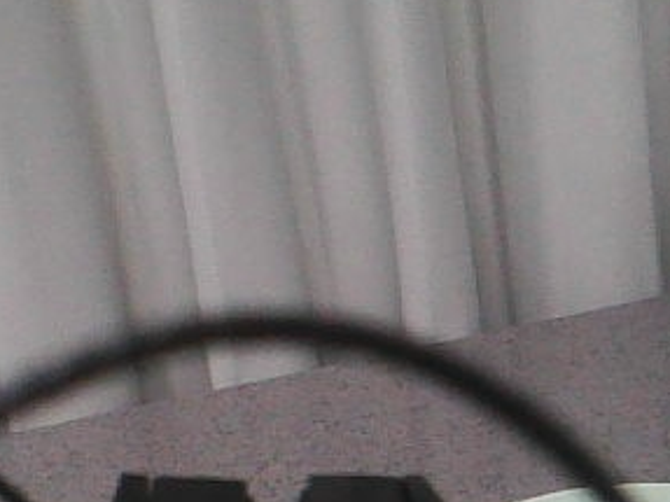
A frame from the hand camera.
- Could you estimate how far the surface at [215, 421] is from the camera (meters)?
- About 0.69 m.
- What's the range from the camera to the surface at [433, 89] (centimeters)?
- About 72 cm.
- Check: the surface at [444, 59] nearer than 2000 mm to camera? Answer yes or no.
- Yes.
